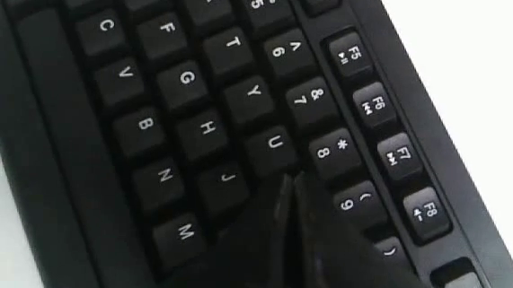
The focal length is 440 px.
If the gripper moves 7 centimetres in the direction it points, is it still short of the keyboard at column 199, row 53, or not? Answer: nope
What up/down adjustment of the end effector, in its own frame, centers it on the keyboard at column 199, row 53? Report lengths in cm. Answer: 3.7 centimetres up
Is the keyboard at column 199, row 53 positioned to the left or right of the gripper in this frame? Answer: left
